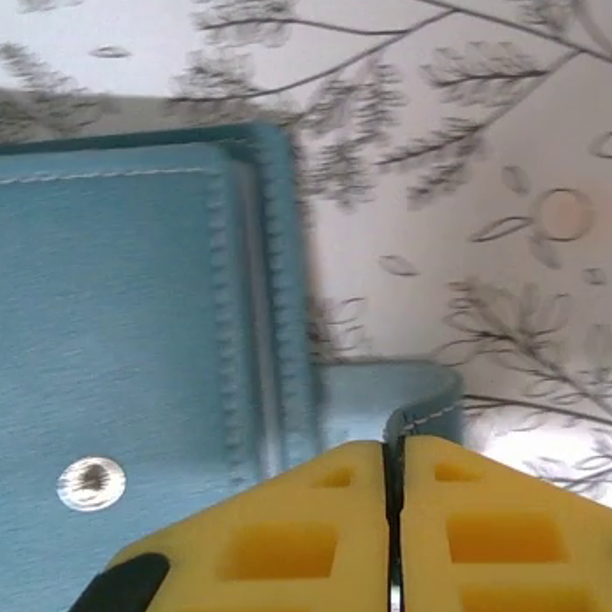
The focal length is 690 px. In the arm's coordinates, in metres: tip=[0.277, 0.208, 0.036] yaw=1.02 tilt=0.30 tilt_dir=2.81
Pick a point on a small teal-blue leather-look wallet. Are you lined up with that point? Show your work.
Small teal-blue leather-look wallet: pixel (46, 313)
Where the gripper would land: (399, 402)
Error right in the picture ≈ -0.053 m
Error up in the picture ≈ 0.019 m
Picture right, in the arm's axes = (cos(yaw), sin(yaw)) = (cos(1.02), sin(1.02)) = (0.523, 0.852)
Picture up, in the arm's axes = (-sin(yaw), cos(yaw)) = (-0.852, 0.523)
Move = error right × picture right + error up × picture up = -0.053 × (0.523, 0.852) + 0.019 × (-0.852, 0.523) = (-0.044, -0.035) m
New position = tip + move = (0.277, 0.208) + (-0.044, -0.035) = (0.233, 0.173) m
Length of the move = √((-0.044)² + (-0.035)²) = 0.056 m
Lined up (within 0.02 m)? 0.056 ≥ 0.02, so no
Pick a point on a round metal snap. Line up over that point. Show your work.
Round metal snap: pixel (92, 483)
Where the gripper would land: (399, 402)
Error right in the picture ≈ -0.049 m
Error up in the picture ≈ -0.009 m
Picture right, in the arm's axes = (cos(yaw), sin(yaw)) = (cos(1.02), sin(1.02)) = (0.523, 0.852)
Picture up, in the arm's axes = (-sin(yaw), cos(yaw)) = (-0.852, 0.523)
Move = error right × picture right + error up × picture up = -0.049 × (0.523, 0.852) + (-0.009) × (-0.852, 0.523) = (-0.018, -0.046) m
New position = tip + move = (0.277, 0.208) + (-0.018, -0.046) = (0.259, 0.162) m
Length of the move = √((-0.018)² + (-0.046)²) = 0.049 m
Lined up before the move (within 0.02 m)? 0.049 ≥ 0.02, so no
